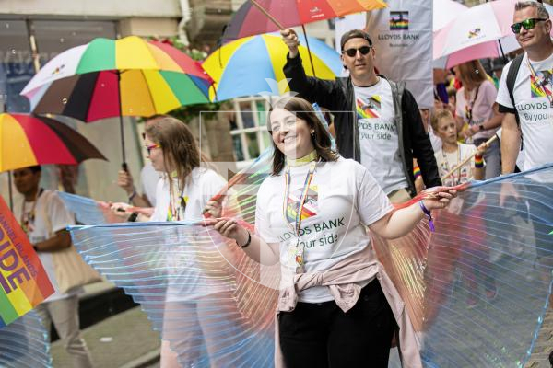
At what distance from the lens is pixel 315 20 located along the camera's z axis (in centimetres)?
546

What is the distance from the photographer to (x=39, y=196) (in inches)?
257

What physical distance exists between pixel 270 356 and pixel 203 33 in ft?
30.8

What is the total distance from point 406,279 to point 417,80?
6.73 feet

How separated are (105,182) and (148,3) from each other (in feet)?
9.12

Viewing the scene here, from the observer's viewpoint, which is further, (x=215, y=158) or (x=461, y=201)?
(x=215, y=158)

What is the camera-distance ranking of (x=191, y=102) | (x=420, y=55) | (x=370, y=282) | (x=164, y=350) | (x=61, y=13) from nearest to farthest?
(x=370, y=282) → (x=164, y=350) → (x=420, y=55) → (x=191, y=102) → (x=61, y=13)

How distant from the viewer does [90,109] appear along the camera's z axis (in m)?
7.33

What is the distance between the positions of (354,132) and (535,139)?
1.05 meters

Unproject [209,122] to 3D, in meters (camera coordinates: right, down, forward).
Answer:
(-0.50, -0.46, 6.41)

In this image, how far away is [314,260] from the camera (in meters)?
3.60

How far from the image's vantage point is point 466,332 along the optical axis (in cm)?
407

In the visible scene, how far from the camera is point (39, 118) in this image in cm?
681

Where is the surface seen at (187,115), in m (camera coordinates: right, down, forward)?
(-1.13, -0.87, 10.91)

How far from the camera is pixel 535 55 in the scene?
481 centimetres

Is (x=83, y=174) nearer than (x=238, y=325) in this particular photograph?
No

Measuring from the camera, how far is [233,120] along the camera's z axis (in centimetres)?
386

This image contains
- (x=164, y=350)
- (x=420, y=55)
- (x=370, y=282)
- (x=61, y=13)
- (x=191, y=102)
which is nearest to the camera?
(x=370, y=282)

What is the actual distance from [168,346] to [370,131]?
1.64 metres

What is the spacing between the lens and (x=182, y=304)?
14.0 ft

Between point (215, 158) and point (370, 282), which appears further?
point (215, 158)

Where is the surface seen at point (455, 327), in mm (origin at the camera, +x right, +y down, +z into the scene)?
(854, 687, 4098)

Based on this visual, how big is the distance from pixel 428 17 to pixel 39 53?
625 centimetres
